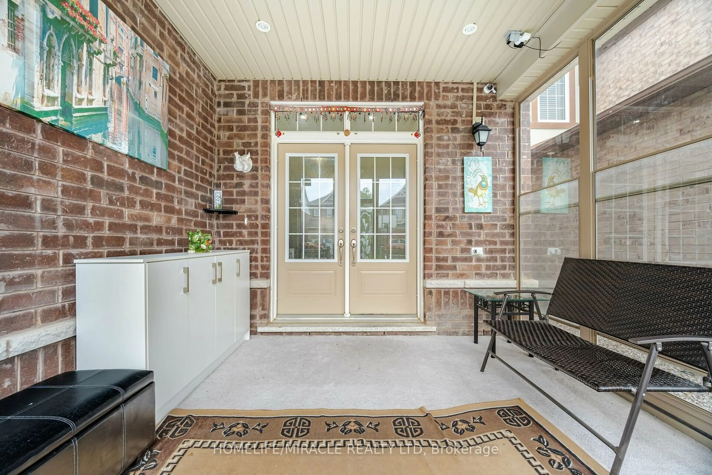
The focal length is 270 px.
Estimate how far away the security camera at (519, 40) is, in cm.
253.9
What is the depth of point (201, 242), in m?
2.453
